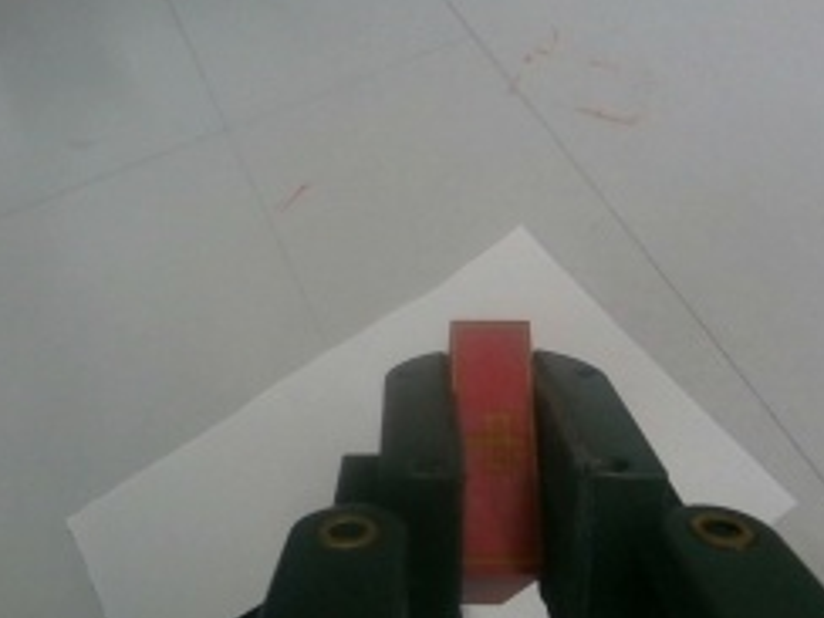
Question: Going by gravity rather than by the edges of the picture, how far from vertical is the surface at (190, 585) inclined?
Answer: 90 deg.

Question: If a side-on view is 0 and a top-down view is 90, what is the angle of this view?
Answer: 56 deg.

